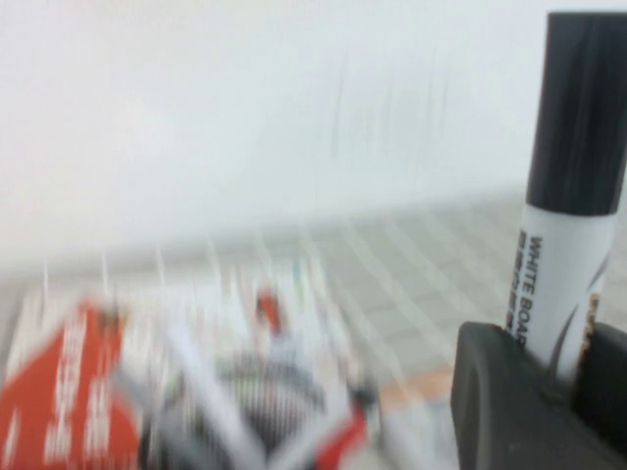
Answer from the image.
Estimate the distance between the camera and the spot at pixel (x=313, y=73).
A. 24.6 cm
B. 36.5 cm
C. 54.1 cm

C

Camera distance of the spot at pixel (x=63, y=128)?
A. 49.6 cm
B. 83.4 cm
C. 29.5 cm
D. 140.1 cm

A

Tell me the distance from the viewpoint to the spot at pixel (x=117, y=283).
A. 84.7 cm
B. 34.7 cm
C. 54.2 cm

C

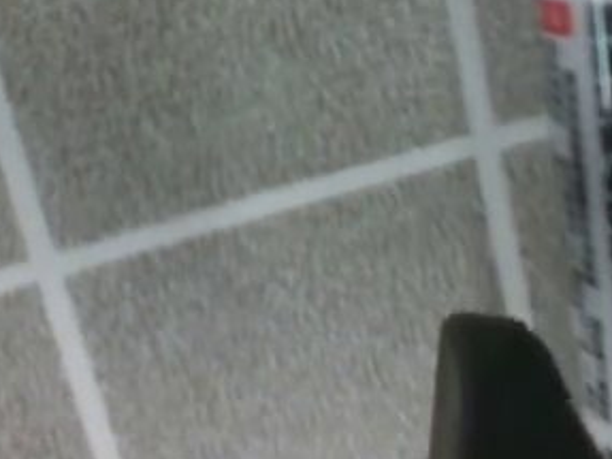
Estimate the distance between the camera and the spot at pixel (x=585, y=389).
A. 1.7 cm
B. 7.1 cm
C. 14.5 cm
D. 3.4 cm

C

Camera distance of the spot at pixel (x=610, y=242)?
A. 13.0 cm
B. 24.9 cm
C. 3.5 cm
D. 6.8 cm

A

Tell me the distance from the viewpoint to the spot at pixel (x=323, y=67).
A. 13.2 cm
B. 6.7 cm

A

